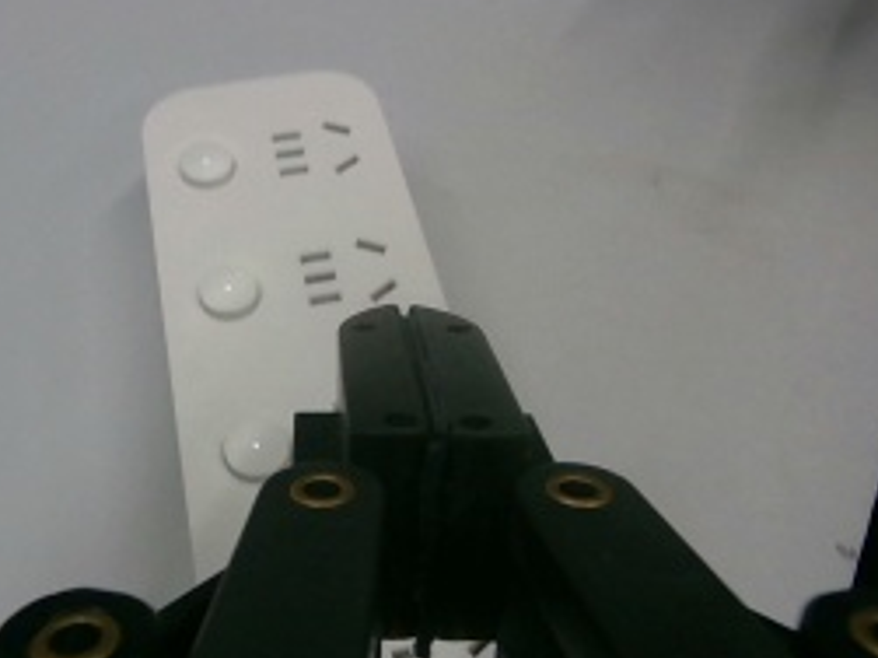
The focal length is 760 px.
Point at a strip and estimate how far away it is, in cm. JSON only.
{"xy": [246, 211], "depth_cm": 19.7}
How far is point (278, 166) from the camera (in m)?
0.204
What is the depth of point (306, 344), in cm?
17.8
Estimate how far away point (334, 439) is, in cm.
9.6
